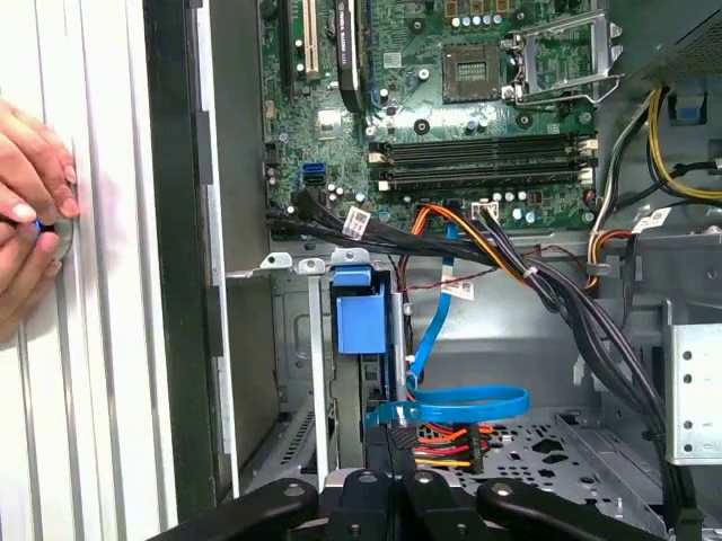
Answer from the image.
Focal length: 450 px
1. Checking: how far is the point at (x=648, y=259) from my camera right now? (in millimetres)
264 millimetres
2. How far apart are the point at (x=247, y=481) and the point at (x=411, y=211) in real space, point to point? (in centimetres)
21.1 centimetres
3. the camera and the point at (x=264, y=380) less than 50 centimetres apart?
yes
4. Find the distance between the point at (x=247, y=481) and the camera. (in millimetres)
239 millimetres
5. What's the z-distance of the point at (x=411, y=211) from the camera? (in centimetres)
33.5 centimetres
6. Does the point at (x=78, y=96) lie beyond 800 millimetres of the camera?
no
